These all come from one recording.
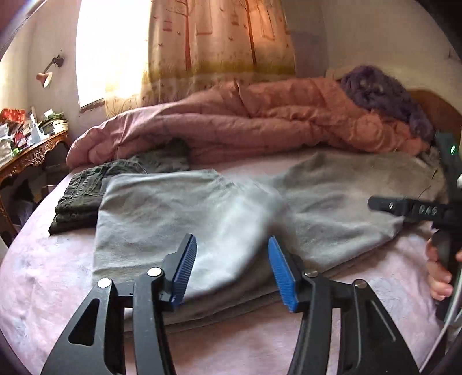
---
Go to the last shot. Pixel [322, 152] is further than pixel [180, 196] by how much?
9.7 inches

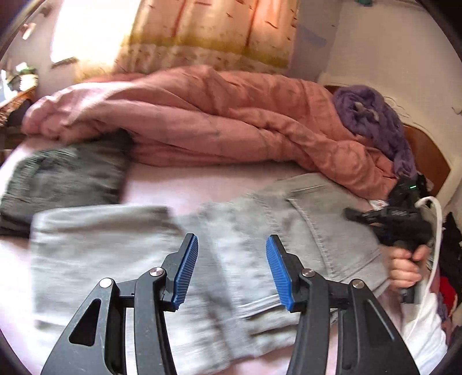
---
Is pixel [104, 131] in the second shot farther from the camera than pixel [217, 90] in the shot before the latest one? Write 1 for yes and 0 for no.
0

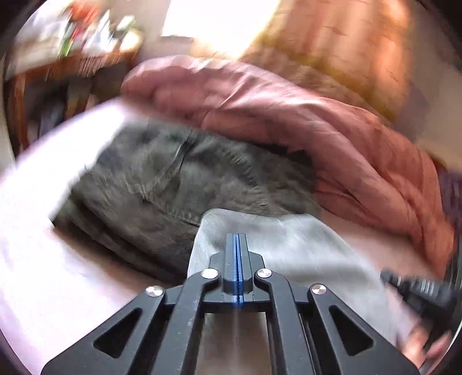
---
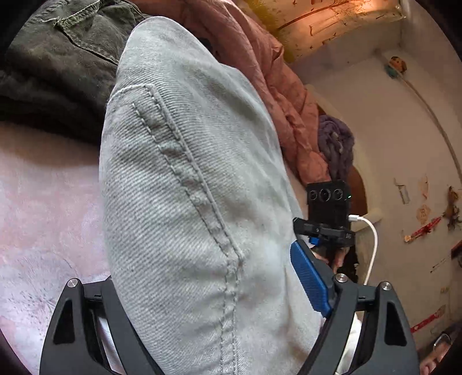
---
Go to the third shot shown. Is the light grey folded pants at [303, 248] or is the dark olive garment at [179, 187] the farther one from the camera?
The dark olive garment

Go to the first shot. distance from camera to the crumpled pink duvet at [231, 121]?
17.9 inches

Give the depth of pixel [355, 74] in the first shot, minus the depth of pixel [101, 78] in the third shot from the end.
-5.2 inches

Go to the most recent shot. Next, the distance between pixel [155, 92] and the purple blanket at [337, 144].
40.2 inches

